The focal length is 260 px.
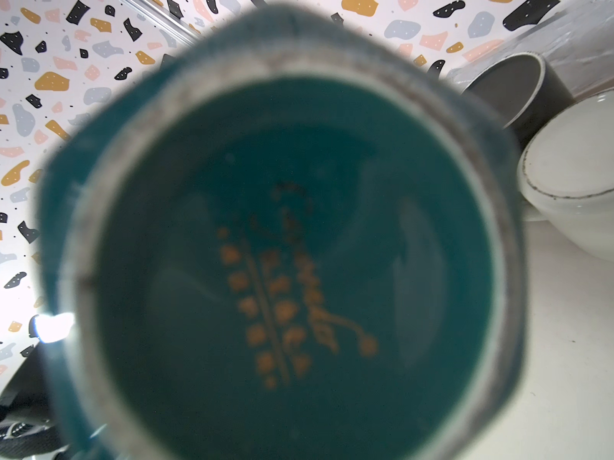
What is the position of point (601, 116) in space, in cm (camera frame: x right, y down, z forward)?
(17.8, -6.4, 15.0)

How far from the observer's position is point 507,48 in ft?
1.145

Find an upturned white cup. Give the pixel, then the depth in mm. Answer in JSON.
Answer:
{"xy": [608, 174], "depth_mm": 137}

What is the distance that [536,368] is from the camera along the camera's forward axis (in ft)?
0.637

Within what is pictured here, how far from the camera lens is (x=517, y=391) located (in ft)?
0.643

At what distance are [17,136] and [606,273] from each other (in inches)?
38.09

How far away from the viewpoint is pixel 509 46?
1.147 feet

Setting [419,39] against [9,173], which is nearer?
[419,39]

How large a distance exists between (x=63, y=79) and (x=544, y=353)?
0.940 meters

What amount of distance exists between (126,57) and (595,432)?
94.2cm

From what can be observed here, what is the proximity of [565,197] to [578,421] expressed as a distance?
0.456ft

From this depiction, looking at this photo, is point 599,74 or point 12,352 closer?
point 599,74

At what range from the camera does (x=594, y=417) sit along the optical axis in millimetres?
162

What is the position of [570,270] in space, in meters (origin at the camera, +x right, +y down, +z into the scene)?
(0.208, 0.029, 0.198)

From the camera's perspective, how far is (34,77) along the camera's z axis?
58.4cm

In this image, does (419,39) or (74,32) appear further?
(74,32)

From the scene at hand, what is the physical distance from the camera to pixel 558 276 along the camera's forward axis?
0.666 feet

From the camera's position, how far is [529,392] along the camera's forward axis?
0.631 feet
